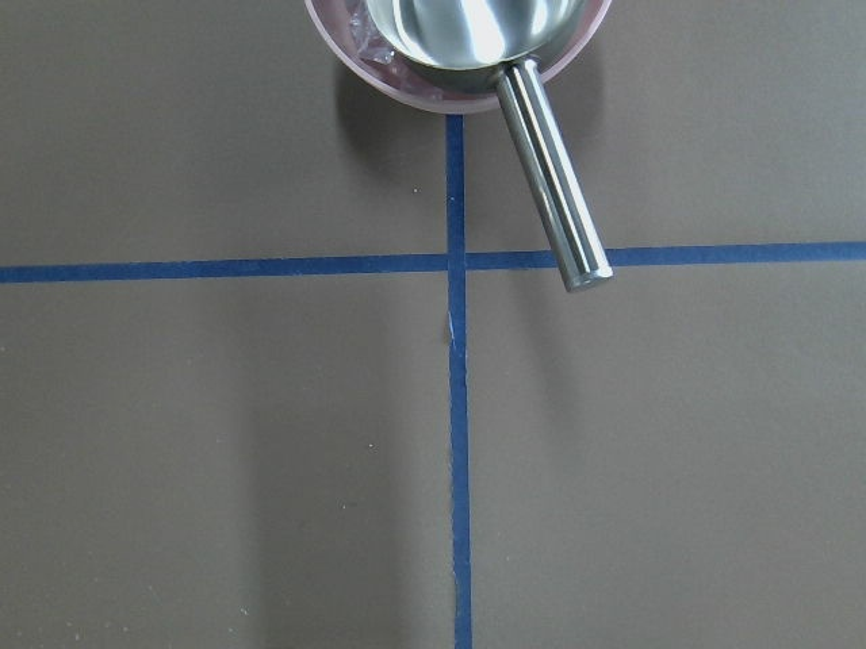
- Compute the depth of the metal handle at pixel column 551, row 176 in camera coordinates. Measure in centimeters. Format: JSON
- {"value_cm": 24}
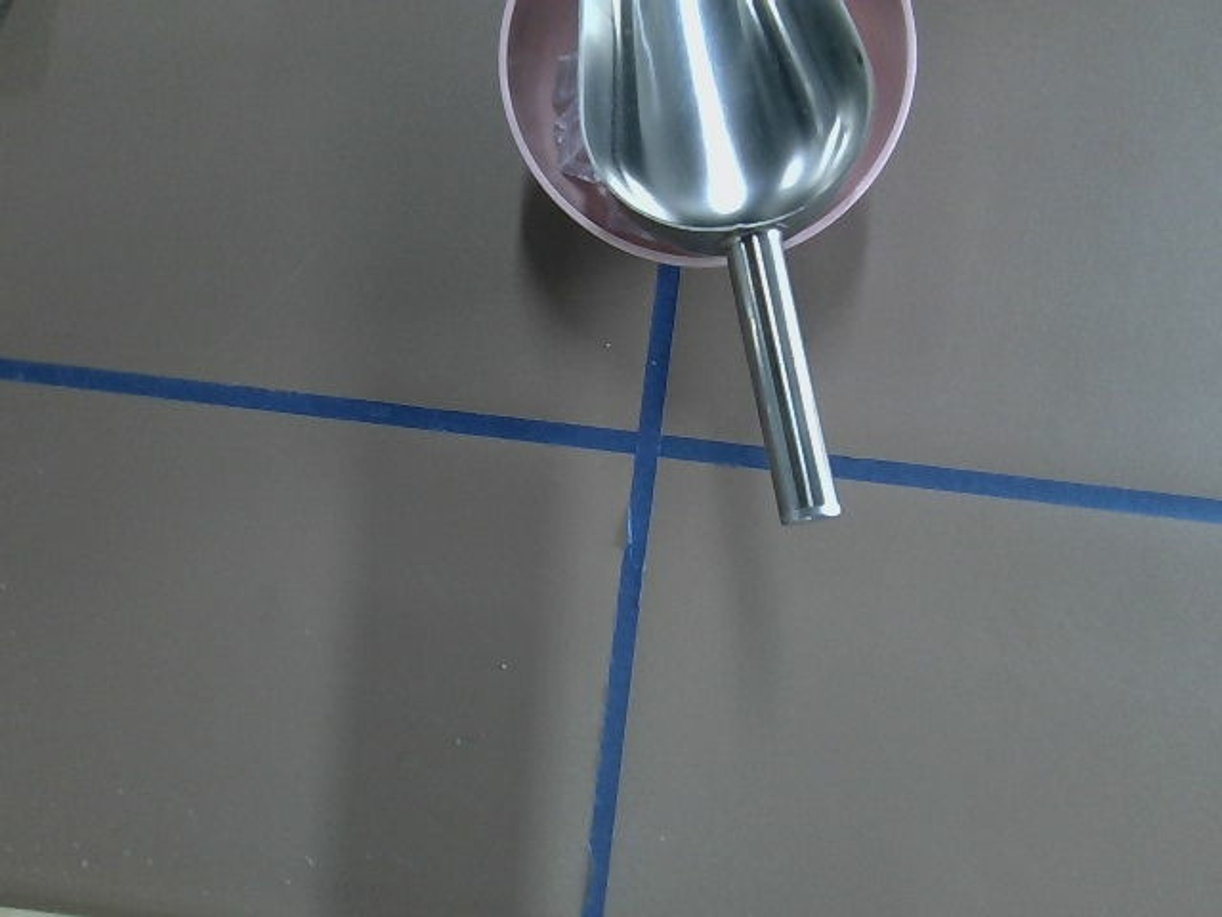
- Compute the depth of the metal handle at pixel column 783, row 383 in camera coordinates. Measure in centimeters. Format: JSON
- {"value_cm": 27}
